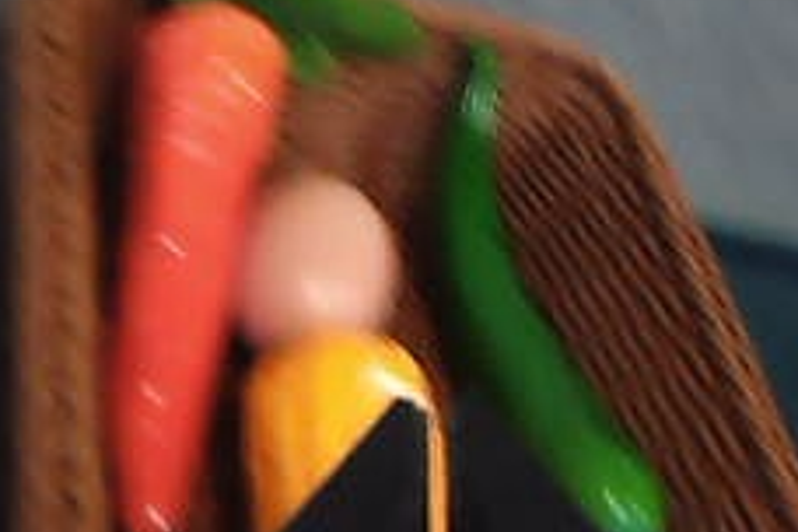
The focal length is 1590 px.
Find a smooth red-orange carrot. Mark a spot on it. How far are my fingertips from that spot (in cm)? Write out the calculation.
Where the fingertips would meet: at (452, 440), depth ≈ 12.3 cm
Smooth red-orange carrot: at (215, 64), depth ≈ 41.0 cm
Forward = object depth - fingertip depth = 41.0 - 12.3 = 28.7 cm
Right of the fingertips ≈ -5.9 cm
Down from the fingertips ≈ -2.8 cm
Total distance = sqrt(forward^2 + right^2 + down^2) = sqrt(28.7^2 + (-5.9)^2 + (-2.8)^2) = 29.4 cm
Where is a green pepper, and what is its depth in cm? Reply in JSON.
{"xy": [509, 351], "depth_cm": 42.7}
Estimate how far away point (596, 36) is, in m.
0.64
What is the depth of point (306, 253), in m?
0.40
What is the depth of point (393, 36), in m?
0.47
